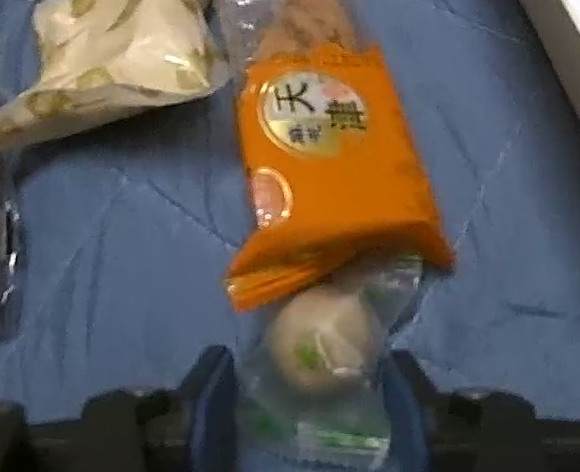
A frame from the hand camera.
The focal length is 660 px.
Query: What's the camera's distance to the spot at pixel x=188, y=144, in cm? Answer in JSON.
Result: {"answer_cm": 21.0}
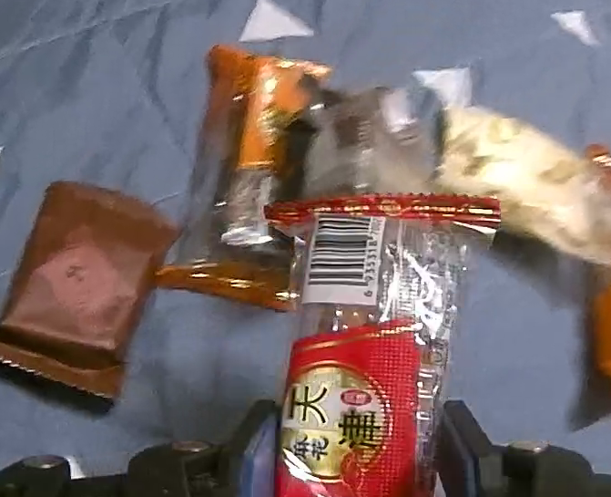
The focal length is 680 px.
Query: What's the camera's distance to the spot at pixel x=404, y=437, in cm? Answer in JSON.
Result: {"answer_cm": 13.8}
